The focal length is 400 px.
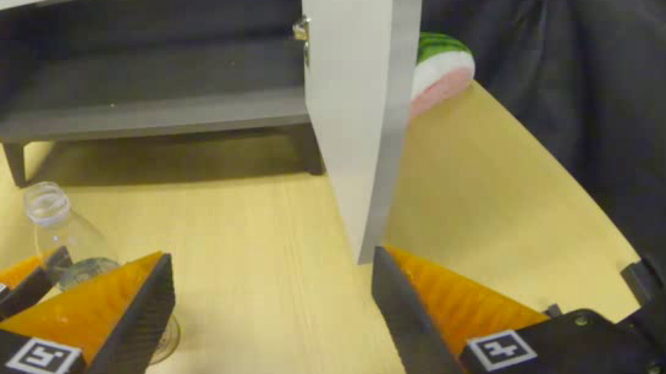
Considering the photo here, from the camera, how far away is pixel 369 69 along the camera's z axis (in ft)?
0.676

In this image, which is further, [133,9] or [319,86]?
[133,9]

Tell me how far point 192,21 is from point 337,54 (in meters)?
0.458

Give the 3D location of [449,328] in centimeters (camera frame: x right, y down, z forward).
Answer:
(3.5, 4.9, 10.6)

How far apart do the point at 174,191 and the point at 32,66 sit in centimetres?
39.9

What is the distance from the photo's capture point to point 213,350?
0.371 metres

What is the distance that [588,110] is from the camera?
879mm

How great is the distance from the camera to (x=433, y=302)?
12.0 cm

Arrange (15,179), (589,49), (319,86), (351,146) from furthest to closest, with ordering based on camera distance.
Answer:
(589,49) > (15,179) > (319,86) > (351,146)

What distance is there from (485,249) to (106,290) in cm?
44.7

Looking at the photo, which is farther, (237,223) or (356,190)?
(237,223)

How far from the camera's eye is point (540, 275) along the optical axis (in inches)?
17.10

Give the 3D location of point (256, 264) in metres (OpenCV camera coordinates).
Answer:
(-0.086, 0.106, 0.448)

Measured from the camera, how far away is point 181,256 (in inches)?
17.75

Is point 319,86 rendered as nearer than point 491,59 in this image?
Yes

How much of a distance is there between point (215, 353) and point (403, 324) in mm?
318

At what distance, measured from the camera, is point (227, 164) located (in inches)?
22.48

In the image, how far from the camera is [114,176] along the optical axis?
549 mm

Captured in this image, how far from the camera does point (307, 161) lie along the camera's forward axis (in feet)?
1.837

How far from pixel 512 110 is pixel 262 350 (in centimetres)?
98.7

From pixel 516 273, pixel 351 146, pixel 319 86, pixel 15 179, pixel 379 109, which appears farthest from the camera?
pixel 15 179

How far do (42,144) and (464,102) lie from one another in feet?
2.659

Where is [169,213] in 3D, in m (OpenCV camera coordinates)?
(-0.219, 0.048, 0.501)
